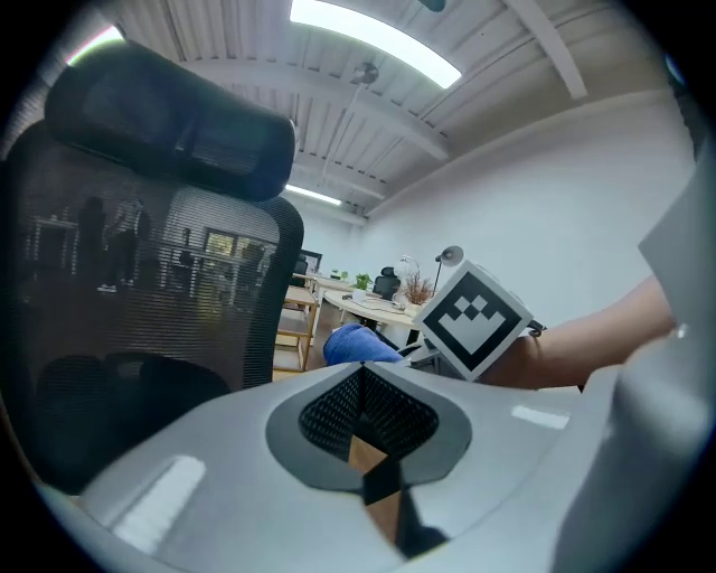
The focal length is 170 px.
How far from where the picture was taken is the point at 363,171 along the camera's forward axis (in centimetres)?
305.6

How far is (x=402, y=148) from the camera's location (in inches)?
84.82

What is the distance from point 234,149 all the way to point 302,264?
146.15 inches

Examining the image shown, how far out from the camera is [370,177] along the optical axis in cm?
316.0

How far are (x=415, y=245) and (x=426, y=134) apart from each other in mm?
1469

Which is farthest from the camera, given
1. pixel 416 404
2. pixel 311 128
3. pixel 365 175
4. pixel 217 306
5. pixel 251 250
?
pixel 365 175

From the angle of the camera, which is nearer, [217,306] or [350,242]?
[217,306]

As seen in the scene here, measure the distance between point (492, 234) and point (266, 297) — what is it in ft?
5.84

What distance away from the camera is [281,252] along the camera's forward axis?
0.28 m

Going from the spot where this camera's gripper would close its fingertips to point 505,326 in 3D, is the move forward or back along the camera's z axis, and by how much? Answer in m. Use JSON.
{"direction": "back", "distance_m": 0.022}

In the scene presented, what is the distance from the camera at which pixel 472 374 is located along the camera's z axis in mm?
95

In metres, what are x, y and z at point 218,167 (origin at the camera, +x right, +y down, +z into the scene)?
(-0.182, -0.149, 0.157)

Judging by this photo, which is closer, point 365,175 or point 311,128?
point 311,128

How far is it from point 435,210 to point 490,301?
7.709 ft

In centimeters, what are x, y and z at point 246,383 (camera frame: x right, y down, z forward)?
(-17.2, 15.7, 20.9)

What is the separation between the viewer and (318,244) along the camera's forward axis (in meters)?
4.74

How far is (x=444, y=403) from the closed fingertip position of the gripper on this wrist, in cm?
6.0

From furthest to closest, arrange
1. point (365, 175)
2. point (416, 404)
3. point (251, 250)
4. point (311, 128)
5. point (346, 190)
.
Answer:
point (346, 190) > point (365, 175) > point (311, 128) > point (251, 250) > point (416, 404)

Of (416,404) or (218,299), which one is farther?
(218,299)

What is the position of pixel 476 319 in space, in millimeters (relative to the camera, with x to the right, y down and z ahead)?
(80, 26, 100)

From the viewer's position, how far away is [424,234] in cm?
218.7

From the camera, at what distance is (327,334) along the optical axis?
2.38 m

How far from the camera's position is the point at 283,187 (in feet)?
0.69

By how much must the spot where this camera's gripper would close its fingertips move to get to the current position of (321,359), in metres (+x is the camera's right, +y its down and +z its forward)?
(-0.385, 0.753, 1.508)

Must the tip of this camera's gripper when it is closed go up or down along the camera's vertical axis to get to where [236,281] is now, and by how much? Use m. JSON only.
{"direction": "up", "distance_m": 0.053}

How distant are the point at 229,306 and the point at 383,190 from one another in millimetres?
3696

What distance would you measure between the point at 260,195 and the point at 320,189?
4.33 meters
